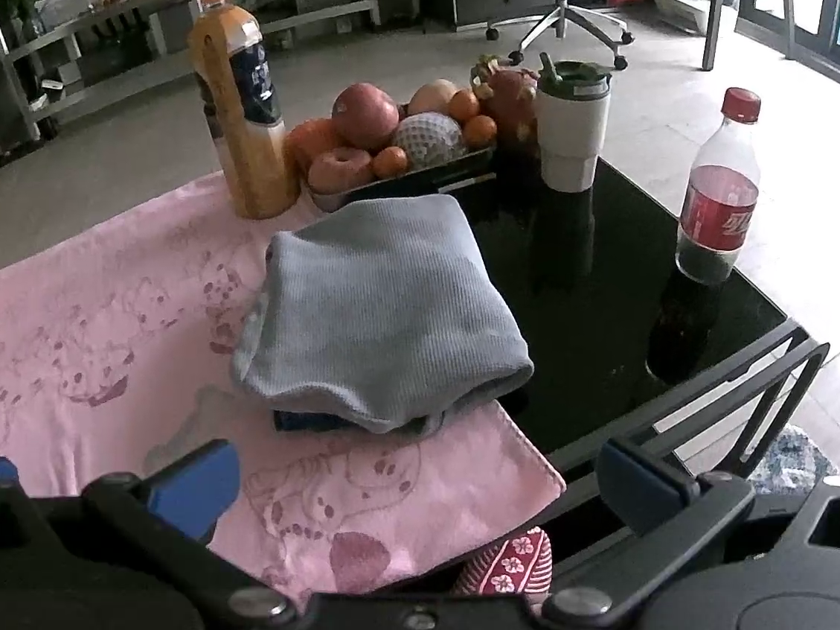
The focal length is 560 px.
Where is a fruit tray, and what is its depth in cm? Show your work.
Location: (475, 165)
Endpoints: (314, 203), (492, 163)
Size in the image = √((492 - 314)² + (203 - 163)²) = 182 px
True size ≈ 22.5 cm
Depth = focal length × true size / size in the image = 560 × 22.5 / 182 = 69.2 cm
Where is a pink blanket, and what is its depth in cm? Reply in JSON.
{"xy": [85, 360], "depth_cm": 51.9}
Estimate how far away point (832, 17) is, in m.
1.719
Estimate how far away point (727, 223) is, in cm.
37.6
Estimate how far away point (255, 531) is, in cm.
37.8
